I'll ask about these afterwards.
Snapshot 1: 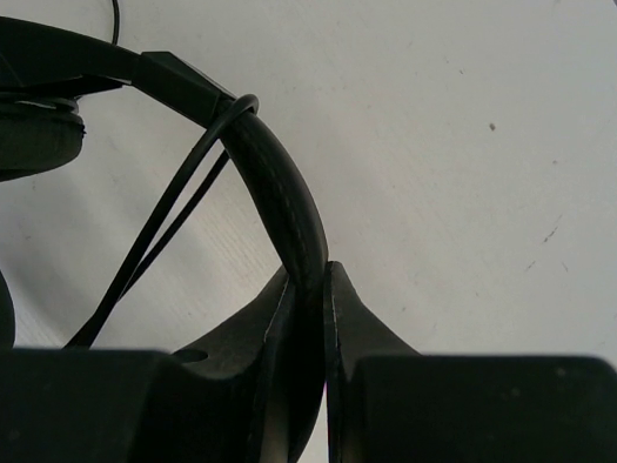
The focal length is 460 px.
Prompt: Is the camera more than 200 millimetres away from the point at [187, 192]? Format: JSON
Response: {"result": true}

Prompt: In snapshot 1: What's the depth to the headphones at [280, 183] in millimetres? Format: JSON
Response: {"result_mm": 119}

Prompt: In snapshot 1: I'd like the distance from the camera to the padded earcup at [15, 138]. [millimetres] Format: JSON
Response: {"result_mm": 129}

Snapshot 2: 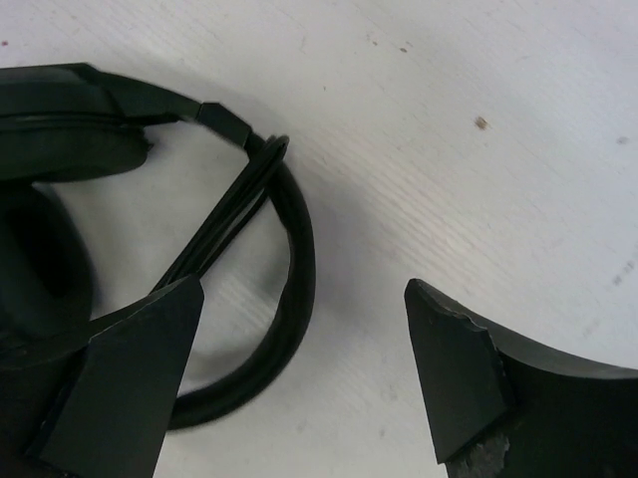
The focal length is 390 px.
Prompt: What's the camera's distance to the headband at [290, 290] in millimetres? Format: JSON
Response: {"result_mm": 214}

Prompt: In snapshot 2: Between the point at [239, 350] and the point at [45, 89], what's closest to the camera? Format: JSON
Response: {"result": "point at [45, 89]"}

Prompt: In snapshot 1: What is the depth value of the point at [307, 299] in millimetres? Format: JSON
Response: {"result_mm": 117}

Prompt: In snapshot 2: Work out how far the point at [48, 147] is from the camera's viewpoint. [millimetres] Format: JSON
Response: {"result_mm": 160}

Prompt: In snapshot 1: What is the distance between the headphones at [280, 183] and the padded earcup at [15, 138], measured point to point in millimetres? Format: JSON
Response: {"result_mm": 75}

